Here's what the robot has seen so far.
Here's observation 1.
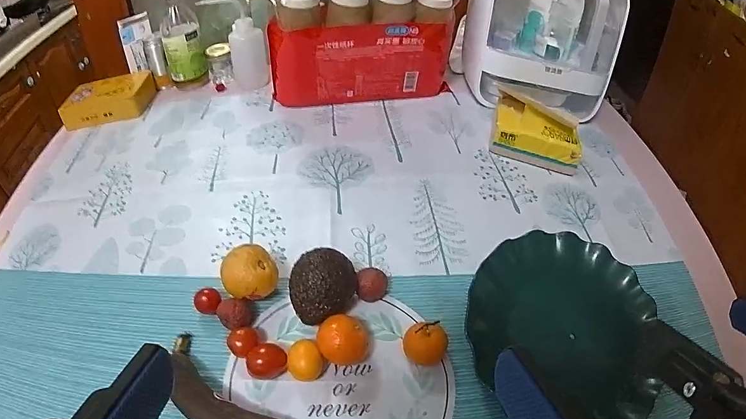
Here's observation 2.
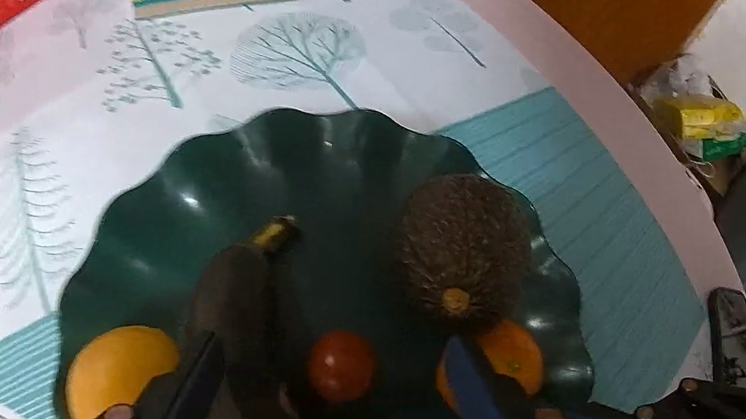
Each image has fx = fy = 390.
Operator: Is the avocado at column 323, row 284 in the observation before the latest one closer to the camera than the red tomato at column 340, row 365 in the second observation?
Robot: no
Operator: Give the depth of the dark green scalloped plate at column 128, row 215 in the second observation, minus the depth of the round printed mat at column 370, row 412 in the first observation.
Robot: -143 millimeters
